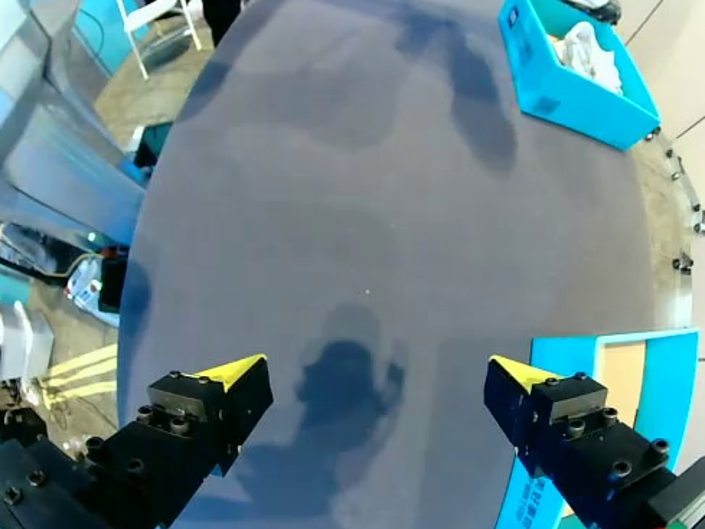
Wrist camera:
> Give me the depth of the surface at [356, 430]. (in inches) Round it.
Approximately 14in.
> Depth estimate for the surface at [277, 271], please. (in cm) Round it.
Maybe 40cm.
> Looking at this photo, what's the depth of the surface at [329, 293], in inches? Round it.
It's roughly 16in from the lens.
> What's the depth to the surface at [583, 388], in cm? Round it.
Its depth is about 7cm.
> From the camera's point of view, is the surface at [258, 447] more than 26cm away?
Yes.
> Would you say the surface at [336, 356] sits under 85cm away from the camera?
Yes.
